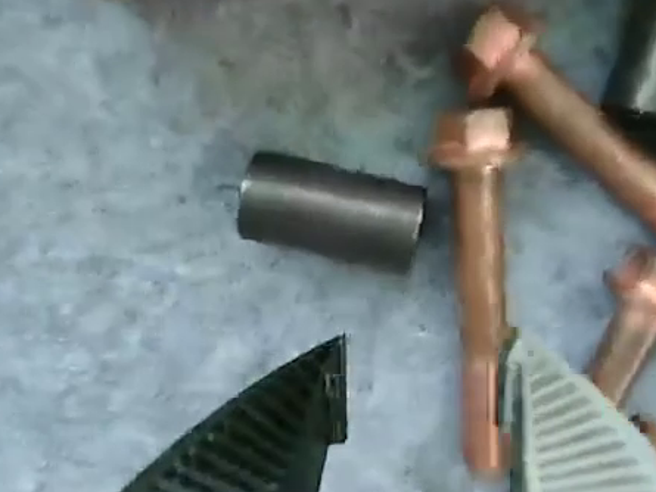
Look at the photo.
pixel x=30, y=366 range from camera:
14.3 centimeters
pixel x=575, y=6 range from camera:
11.6 centimeters
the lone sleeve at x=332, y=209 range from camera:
11.7 centimeters
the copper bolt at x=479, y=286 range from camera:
12.3 centimeters
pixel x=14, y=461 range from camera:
14.9 centimeters
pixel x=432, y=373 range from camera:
13.4 centimeters
